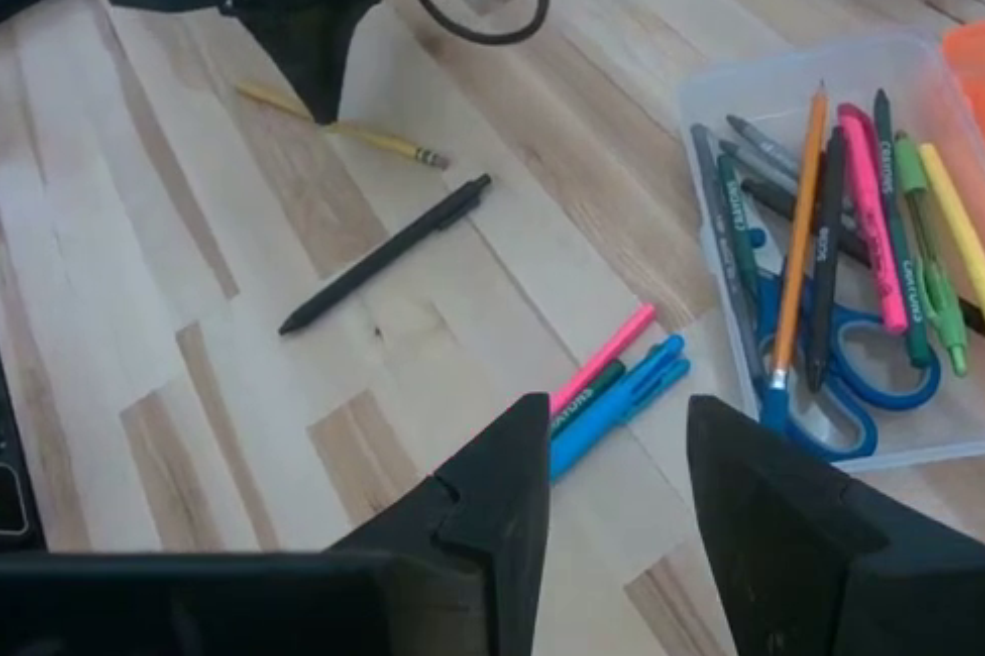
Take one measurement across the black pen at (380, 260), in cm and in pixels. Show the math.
Actual size ≈ 14.6 cm
Opposite edges: (280, 335), (491, 179)
Size in pixels = sqrt((491 - 280)^2 + (335 - 179)^2) = 262 px
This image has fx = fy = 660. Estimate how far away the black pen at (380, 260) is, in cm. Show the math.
Distance = focal length * actual size / size in pixels = 660 * 14.6 / 262 = 36.8 cm
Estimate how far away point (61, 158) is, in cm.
45.4
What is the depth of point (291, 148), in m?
0.421
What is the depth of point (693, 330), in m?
0.326
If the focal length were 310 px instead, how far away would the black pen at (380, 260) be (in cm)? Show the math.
Distance = focal length * actual size / size in pixels = 310 * 14.6 / 262 = 17.3 cm
